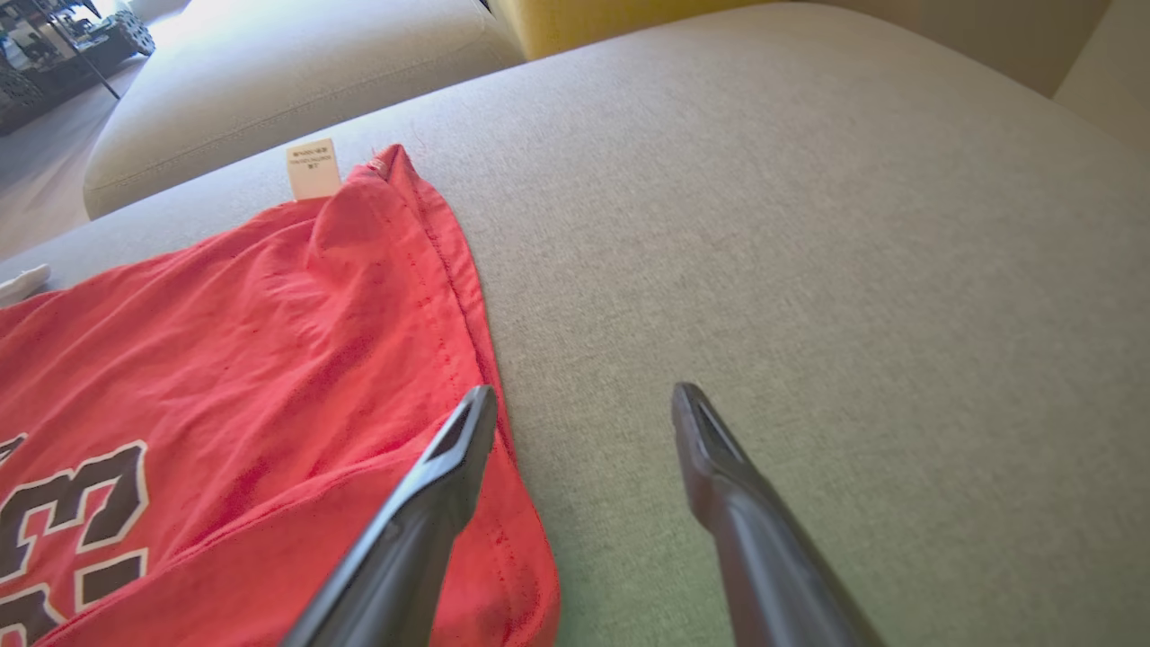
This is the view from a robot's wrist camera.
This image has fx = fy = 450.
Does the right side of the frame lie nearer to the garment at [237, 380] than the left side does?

No

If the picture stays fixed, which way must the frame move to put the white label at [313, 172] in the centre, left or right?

Left

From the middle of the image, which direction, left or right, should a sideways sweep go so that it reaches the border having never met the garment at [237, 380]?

Right

